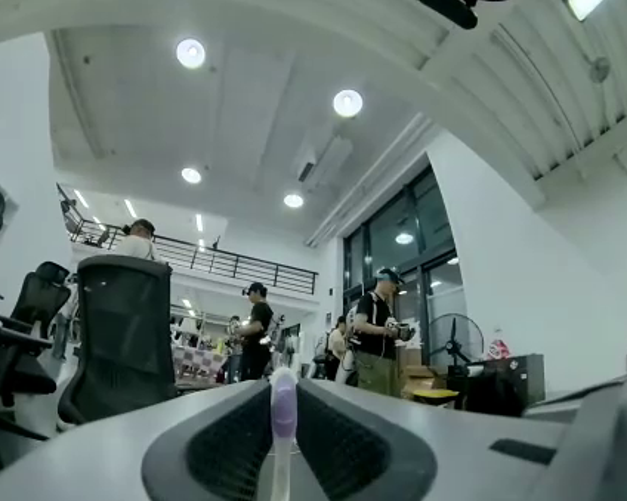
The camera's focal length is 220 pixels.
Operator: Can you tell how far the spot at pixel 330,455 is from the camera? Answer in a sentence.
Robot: Its depth is about 0.07m.
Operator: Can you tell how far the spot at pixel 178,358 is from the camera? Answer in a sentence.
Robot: Its depth is about 1.55m.
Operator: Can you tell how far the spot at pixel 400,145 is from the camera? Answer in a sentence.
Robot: Its depth is about 4.46m.
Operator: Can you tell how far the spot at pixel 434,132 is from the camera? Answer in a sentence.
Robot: Its depth is about 4.01m.
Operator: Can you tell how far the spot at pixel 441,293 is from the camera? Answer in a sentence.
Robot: Its depth is about 3.46m.
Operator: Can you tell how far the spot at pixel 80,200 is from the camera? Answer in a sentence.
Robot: Its depth is about 4.84m.
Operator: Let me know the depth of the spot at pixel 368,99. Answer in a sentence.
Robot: The spot at pixel 368,99 sits about 4.36m away.
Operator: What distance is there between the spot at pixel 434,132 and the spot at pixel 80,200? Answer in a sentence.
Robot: They're about 9.72m apart.
